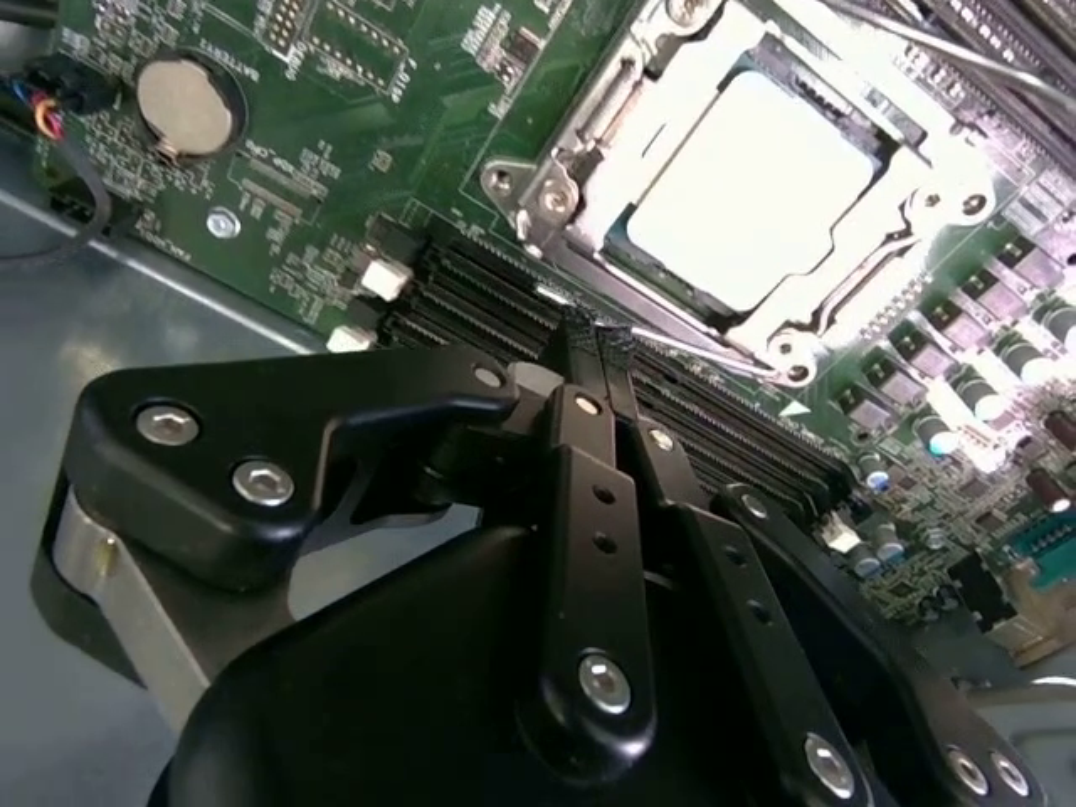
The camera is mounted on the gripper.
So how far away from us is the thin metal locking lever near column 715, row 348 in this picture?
17.5 cm

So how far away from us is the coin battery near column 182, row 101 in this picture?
14.1 cm

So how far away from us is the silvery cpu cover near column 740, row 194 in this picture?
14.6 cm

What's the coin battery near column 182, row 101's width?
2.3 cm

